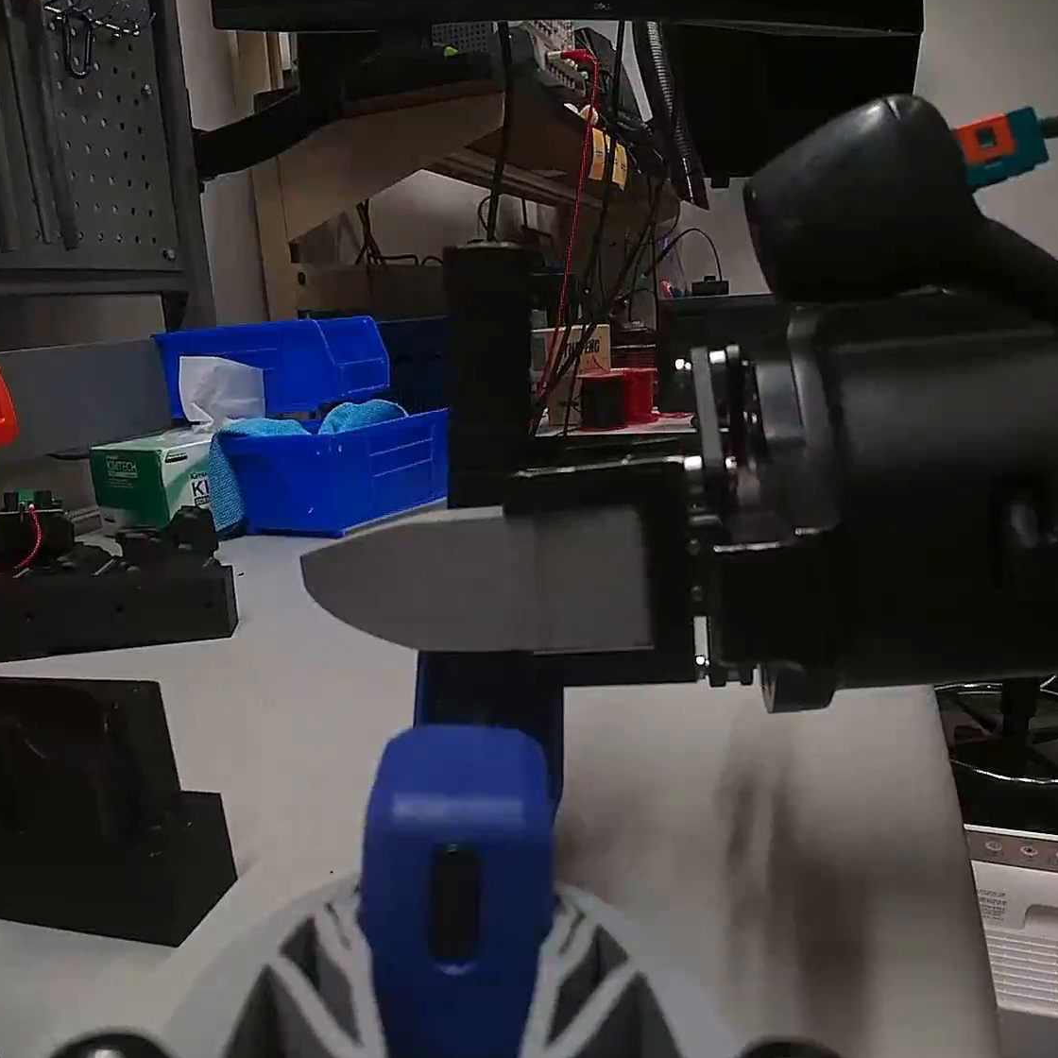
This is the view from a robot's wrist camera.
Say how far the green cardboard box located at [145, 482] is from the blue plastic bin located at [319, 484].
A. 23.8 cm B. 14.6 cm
B.
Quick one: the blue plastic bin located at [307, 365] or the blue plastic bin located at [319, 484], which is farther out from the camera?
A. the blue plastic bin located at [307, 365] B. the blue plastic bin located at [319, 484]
A.
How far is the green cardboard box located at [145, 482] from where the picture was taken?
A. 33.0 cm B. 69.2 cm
B.
